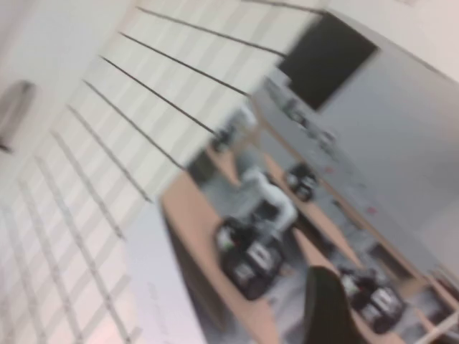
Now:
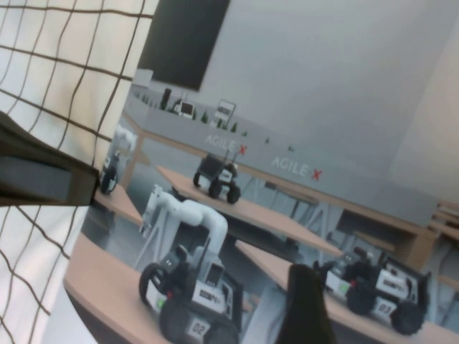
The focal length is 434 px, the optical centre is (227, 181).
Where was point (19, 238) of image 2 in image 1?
[121, 194]
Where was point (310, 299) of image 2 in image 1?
on the gripper
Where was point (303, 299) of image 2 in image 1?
on the gripper
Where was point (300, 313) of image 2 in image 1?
on the gripper
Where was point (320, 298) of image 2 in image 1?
on the gripper
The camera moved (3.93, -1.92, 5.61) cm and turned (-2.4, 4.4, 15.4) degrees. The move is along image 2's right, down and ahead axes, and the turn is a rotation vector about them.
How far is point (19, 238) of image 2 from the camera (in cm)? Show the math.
Match in image 1: (121, 194)
Lens distortion: small
With the camera's turn undone = (121, 194) rotated by (2.4, -4.4, -15.4) degrees = (91, 209)
Shift in x = 91 - 19 = 72 px
Pixels from centre = 91 - 227 = -136 px
Depth = (focal length * move right - pixels from centre * move ahead) / shift = (434 * 3.93 - (-136) * 5.61) / 72 = (1705.62 - (-762.96)) / 72 = 2468.58 / 72 = 34.3 cm
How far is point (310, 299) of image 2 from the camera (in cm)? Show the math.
Match in image 1: it moves with the camera, so can't triangulate
Depth: about 9.6 cm
